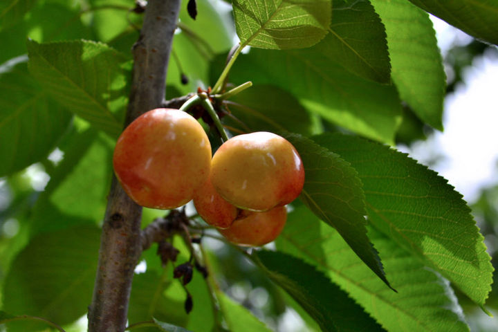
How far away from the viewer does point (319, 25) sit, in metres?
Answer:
0.165 metres
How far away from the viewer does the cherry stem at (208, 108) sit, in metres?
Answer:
0.184 metres
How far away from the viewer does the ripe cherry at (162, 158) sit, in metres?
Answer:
0.154 metres
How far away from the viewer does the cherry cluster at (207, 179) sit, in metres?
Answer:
0.167 metres
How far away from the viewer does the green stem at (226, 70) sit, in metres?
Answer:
0.192 metres
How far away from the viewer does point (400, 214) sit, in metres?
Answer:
0.196 metres
